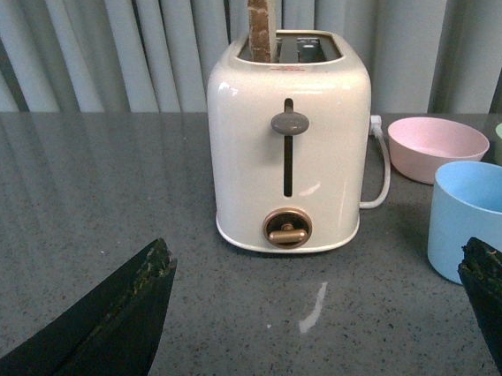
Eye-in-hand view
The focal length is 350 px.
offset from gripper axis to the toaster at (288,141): 2 millimeters left; 32 millimeters down
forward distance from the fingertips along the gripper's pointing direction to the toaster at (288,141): 135 millimeters
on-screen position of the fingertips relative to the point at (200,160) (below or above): below
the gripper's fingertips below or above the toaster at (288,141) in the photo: below
